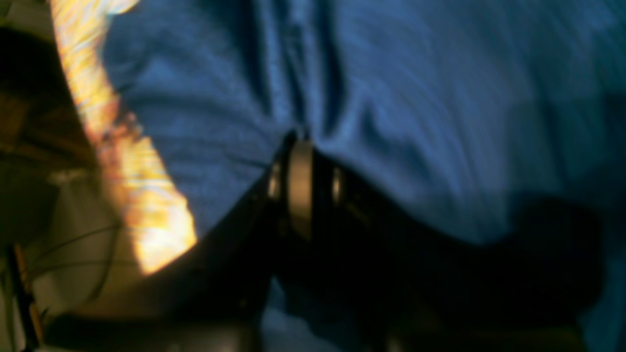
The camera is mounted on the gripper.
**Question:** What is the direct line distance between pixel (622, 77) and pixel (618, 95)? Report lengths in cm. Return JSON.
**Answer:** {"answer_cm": 0.5}

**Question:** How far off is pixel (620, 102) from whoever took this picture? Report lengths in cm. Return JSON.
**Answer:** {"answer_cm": 8.0}

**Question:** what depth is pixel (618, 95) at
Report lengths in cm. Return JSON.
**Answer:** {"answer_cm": 8.0}

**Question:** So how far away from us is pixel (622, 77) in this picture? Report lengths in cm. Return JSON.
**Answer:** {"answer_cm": 7.9}

